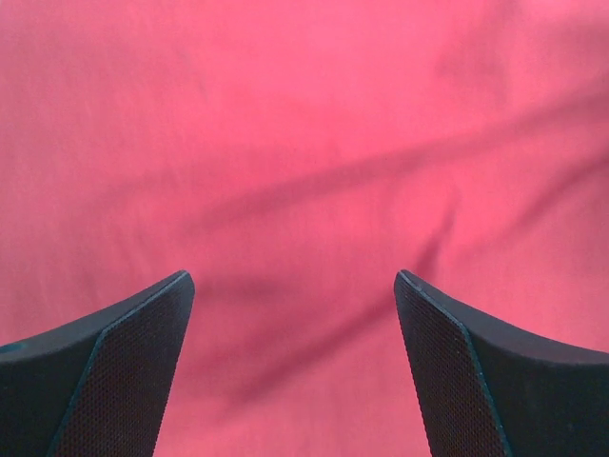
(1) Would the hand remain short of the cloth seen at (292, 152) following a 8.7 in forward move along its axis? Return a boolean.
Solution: False
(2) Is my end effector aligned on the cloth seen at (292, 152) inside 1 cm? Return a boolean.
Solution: False
